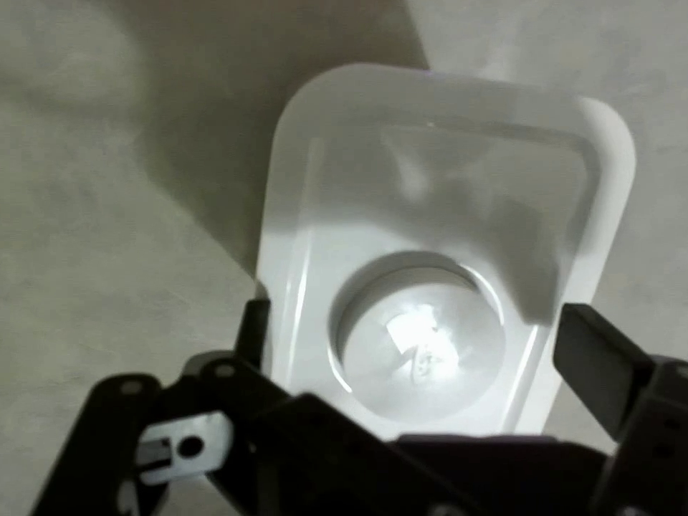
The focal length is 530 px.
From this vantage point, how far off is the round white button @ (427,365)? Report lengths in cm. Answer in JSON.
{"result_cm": 16.7}
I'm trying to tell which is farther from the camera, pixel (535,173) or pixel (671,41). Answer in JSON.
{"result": "pixel (671,41)"}
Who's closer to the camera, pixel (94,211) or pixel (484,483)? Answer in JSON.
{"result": "pixel (484,483)"}
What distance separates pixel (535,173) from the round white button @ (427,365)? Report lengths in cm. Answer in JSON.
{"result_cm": 6.6}
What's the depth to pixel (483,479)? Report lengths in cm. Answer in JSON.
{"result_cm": 8.7}
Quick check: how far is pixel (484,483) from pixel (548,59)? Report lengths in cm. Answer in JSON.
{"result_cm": 27.6}
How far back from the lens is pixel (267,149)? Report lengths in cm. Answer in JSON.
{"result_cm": 30.3}
